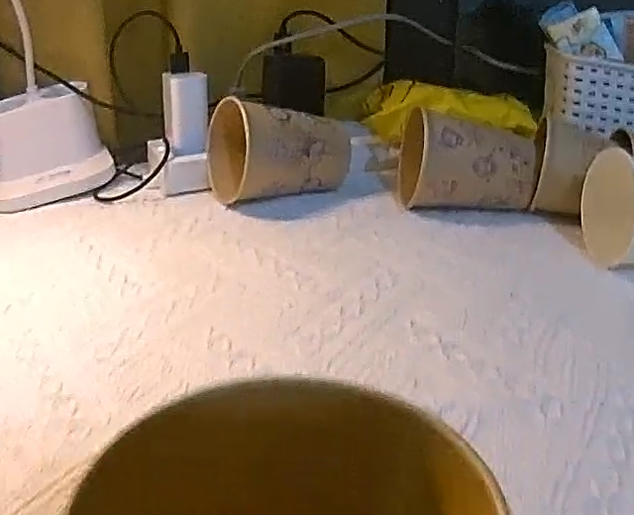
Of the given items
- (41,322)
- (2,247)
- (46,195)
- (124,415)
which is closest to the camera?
(124,415)

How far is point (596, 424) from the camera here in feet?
0.704

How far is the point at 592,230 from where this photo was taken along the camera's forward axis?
35.6cm

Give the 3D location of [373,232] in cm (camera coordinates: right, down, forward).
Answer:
(3.5, -1.6, 37.7)

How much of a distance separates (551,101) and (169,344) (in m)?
0.369

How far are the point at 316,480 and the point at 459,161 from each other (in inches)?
11.85

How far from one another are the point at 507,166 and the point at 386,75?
0.190m

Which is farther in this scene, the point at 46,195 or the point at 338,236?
the point at 46,195

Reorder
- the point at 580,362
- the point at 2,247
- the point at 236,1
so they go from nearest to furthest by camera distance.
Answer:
the point at 580,362 → the point at 2,247 → the point at 236,1

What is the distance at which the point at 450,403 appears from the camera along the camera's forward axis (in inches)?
8.91

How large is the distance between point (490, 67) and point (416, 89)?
0.133 metres

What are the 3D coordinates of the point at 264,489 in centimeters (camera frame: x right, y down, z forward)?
(-1.1, 4.6, 11.5)

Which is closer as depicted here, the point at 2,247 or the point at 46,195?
the point at 2,247

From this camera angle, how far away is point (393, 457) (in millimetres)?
107

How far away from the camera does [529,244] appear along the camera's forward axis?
1.210 feet

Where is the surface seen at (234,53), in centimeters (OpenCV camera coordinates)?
(-6.6, -17.2, 48.5)

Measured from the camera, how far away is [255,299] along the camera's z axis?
300 mm

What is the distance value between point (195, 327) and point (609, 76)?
1.145ft

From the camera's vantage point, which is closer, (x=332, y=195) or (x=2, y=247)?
(x=2, y=247)

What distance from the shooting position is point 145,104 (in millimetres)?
494

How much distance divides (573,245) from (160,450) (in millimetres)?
334

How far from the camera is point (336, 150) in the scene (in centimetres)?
41.8

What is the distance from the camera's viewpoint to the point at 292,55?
1.495 feet
